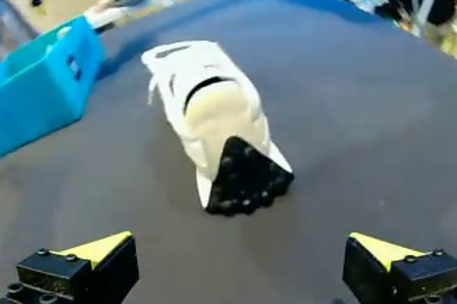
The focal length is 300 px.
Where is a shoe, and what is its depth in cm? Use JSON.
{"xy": [213, 115], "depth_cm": 22.6}
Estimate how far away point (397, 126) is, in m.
0.310
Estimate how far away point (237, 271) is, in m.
0.227
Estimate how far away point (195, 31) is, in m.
0.719
